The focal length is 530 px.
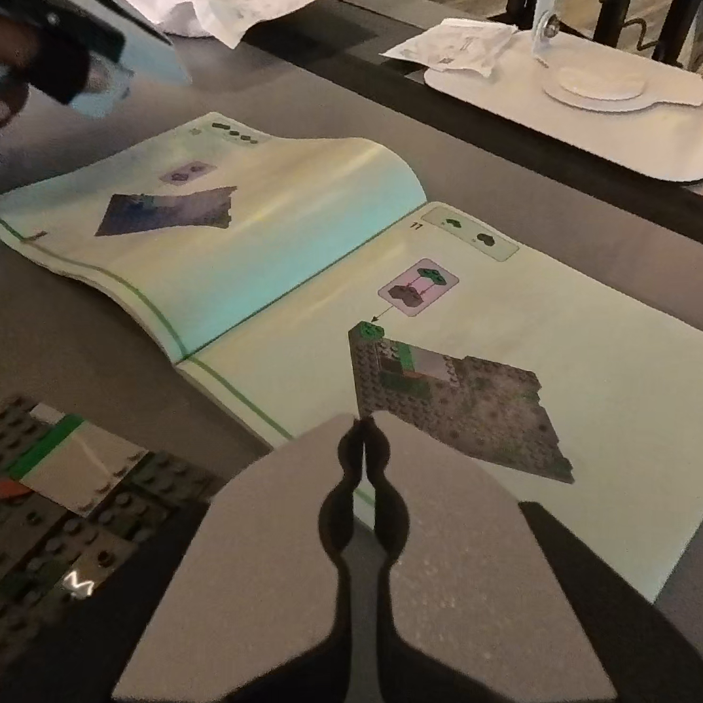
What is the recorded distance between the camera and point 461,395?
0.716 feet

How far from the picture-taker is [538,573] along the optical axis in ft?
0.246

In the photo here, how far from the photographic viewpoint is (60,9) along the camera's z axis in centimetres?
29.4

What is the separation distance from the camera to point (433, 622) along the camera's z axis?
0.067m

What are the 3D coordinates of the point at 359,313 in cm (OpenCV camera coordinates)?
(0.4, -1.4, 25.5)

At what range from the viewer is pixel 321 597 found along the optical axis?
0.234ft

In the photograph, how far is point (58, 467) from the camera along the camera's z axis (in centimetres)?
19.2

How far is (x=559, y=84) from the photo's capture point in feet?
1.404

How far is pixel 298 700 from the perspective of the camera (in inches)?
2.43

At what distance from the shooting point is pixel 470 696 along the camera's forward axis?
57 mm

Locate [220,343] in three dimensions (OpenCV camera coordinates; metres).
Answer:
(-0.057, 0.000, 0.241)

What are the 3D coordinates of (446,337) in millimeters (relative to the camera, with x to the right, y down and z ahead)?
(44, -3, 243)

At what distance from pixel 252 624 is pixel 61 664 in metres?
0.024
